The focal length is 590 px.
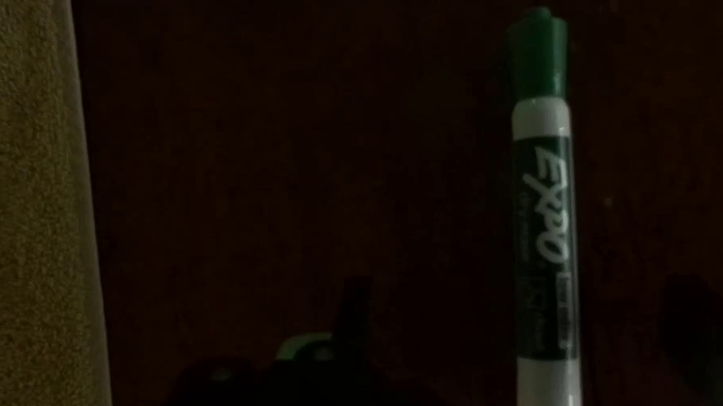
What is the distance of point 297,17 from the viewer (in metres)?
0.210

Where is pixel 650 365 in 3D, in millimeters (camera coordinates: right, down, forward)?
(87, 49, 170)

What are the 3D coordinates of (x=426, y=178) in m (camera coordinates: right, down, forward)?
(0.022, -0.008, 0.193)

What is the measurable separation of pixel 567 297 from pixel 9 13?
224 millimetres

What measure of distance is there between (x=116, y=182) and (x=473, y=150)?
134 mm

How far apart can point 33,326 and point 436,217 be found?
0.156m

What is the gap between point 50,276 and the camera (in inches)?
8.98

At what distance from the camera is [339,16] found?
20.5 centimetres

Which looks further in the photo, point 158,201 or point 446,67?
point 158,201

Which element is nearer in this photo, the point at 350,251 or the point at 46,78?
the point at 350,251

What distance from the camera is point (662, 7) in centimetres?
17.4

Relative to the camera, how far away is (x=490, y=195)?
0.187 metres

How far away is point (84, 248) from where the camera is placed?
0.228m

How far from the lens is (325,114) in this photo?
0.205 metres

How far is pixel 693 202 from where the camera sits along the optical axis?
16.8 cm

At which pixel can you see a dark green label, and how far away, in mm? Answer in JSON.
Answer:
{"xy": [545, 248], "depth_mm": 163}

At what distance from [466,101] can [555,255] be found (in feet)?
0.196
